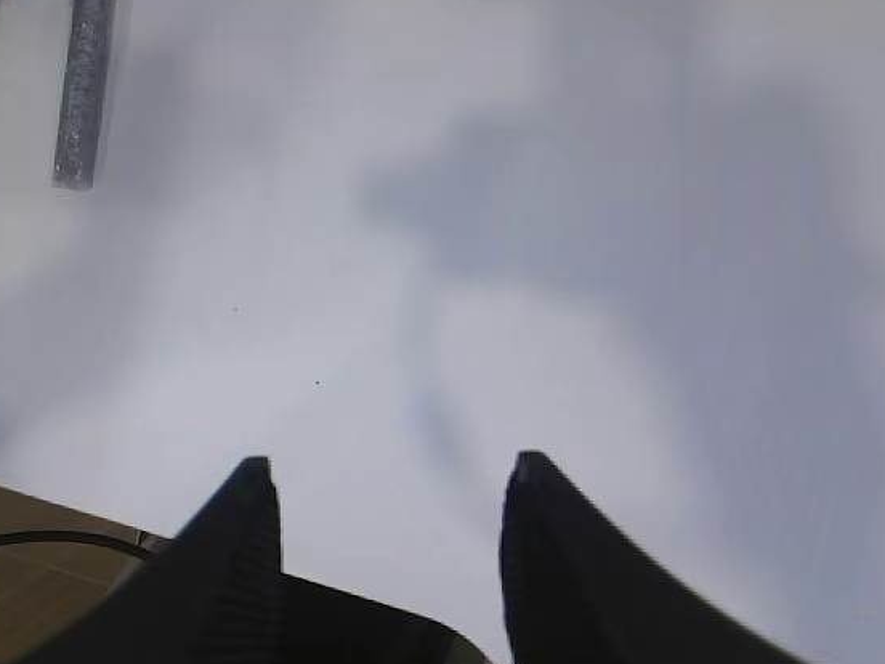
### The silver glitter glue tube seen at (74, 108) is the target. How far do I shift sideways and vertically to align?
132 millimetres left, then 10 millimetres up.

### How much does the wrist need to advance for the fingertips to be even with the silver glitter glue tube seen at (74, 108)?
258 millimetres.

